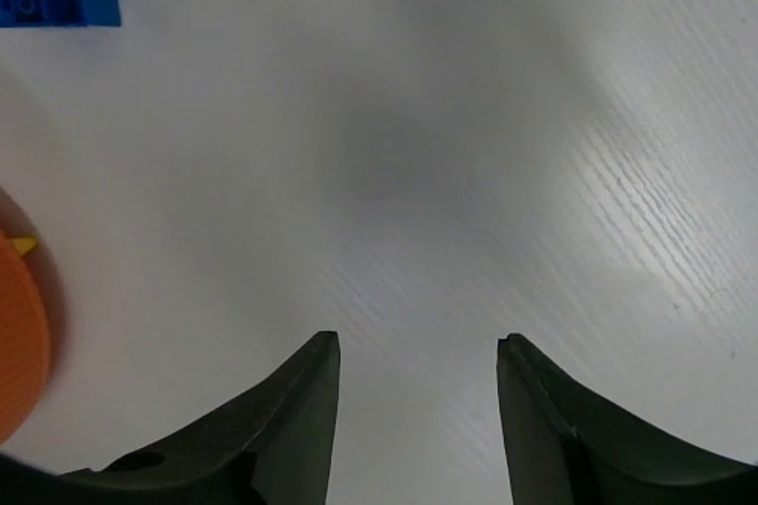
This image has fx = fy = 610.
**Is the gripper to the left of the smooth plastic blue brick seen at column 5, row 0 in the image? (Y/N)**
N

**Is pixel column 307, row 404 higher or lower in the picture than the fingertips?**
lower

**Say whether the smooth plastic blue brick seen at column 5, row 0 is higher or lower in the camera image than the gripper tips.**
higher

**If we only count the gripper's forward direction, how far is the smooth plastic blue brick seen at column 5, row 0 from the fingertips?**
13.6 cm

